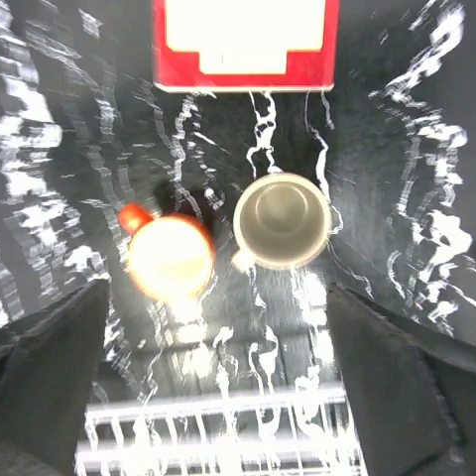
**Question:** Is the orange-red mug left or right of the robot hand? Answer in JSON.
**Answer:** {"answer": "left"}

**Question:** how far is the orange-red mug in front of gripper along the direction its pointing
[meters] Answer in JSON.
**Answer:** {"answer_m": 0.099}

